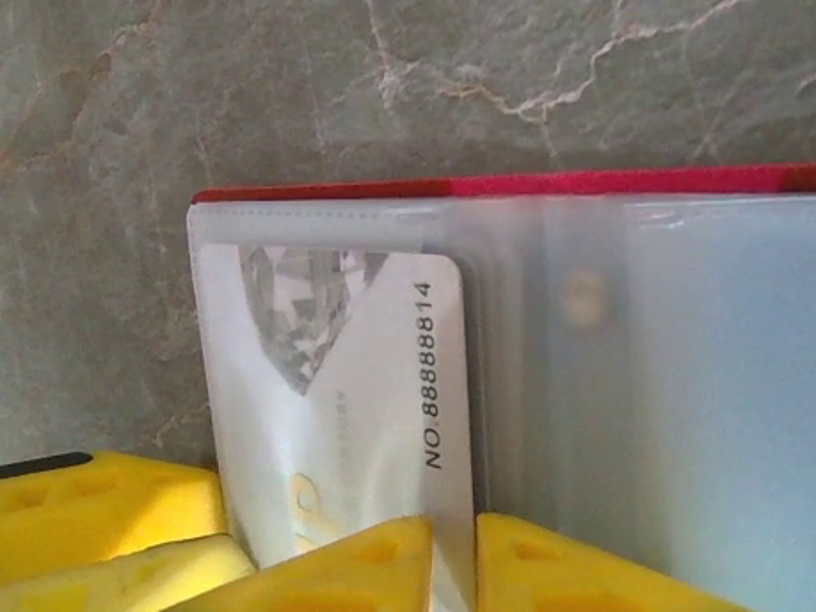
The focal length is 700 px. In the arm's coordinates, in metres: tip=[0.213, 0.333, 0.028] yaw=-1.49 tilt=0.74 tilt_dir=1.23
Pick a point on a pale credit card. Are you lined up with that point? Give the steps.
Pale credit card: at (333, 346)
Where the gripper would land if it went straight down: (456, 549)
Gap right in the picture ≈ -0.020 m
Gap up in the picture ≈ 0.026 m
Picture right, in the arm's axes = (cos(yaw), sin(yaw)) = (cos(-1.49), sin(-1.49)) = (0.081, -0.997)
Picture up, in the arm's axes = (-sin(yaw), cos(yaw)) = (0.997, 0.081)
Move = gap right × picture right + gap up × picture up = -0.020 × (0.081, -0.997) + 0.026 × (0.997, 0.081) = (0.024, 0.022) m
Goal = tip + move = (0.213, 0.333) + (0.024, 0.022) = (0.237, 0.355) m
Length of the move = √(0.024² + 0.022²) = 0.033 m
Lined up (within 0.02 m)? 0.033 ≥ 0.02, so no
